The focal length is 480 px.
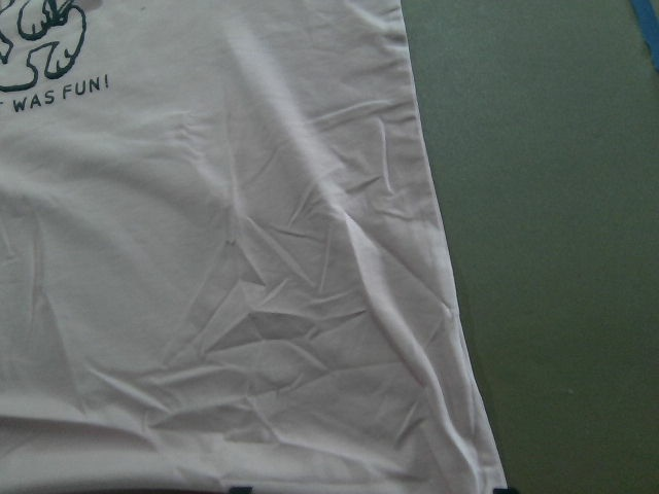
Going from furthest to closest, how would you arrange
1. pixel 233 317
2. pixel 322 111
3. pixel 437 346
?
pixel 322 111, pixel 233 317, pixel 437 346

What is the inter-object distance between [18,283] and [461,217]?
0.253 metres

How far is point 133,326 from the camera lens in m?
0.256

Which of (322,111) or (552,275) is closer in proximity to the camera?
(552,275)

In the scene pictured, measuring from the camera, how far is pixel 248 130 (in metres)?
0.275

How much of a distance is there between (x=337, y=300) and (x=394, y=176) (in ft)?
0.238

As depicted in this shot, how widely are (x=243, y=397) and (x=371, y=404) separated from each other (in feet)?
0.209

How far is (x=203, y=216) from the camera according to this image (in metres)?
0.263

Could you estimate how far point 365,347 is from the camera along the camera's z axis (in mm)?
234

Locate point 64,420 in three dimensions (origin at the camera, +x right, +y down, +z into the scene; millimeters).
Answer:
(-140, 92, 249)

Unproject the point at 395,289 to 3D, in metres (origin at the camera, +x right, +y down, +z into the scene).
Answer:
(0.033, 0.022, 0.238)

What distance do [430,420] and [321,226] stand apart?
10.9 cm

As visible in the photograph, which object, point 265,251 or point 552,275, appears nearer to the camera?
point 552,275

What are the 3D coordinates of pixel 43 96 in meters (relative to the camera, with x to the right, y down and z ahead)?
(-0.186, -0.097, 0.308)

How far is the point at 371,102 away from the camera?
0.875 feet

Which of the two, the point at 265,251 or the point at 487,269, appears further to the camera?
the point at 265,251

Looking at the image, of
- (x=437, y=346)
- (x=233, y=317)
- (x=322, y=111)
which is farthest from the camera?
(x=322, y=111)

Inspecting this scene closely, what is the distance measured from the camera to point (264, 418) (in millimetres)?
233

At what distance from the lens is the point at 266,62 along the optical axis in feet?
0.935

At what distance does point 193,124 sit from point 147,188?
4.6cm

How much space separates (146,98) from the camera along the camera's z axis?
291mm

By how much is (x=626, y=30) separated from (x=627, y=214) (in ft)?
0.337

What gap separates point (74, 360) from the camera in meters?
0.257
